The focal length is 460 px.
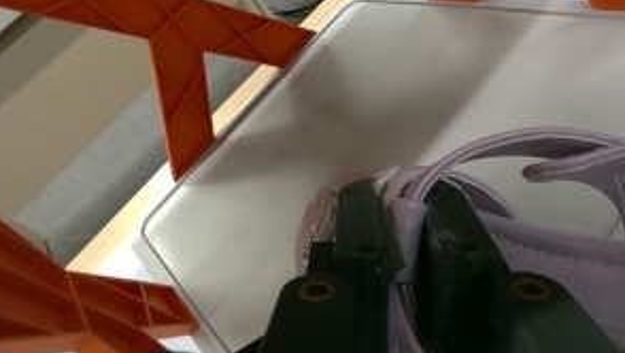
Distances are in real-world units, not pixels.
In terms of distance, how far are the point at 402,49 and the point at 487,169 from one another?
4.58 inches

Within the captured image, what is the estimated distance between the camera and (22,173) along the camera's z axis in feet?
5.233

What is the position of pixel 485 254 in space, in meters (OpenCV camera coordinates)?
(0.029, 0.013, 0.075)

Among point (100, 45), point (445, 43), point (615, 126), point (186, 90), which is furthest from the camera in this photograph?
point (100, 45)

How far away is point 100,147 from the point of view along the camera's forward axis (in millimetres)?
1721

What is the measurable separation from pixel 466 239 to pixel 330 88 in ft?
0.746

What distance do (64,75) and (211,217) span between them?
154.7 centimetres

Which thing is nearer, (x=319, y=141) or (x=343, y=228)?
(x=343, y=228)

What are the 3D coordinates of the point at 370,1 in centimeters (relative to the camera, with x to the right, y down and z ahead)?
(4.4, -12.9, 33.8)

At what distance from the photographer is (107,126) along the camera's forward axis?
5.584ft

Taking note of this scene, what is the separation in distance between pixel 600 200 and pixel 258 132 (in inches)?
8.29

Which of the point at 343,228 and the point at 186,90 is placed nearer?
the point at 343,228

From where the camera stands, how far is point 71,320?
0.135 meters

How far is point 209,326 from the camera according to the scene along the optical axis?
0.740 ft

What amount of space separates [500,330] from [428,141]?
0.163m

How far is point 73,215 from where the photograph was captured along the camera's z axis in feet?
5.703

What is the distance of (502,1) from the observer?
25.2 centimetres

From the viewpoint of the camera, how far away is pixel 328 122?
27.6 centimetres

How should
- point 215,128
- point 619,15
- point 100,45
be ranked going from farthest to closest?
point 100,45, point 215,128, point 619,15

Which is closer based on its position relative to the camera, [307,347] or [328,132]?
[307,347]

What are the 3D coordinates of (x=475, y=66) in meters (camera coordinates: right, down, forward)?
(0.086, -0.058, 0.235)

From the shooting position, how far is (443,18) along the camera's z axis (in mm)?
276

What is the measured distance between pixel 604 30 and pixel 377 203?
0.550 feet
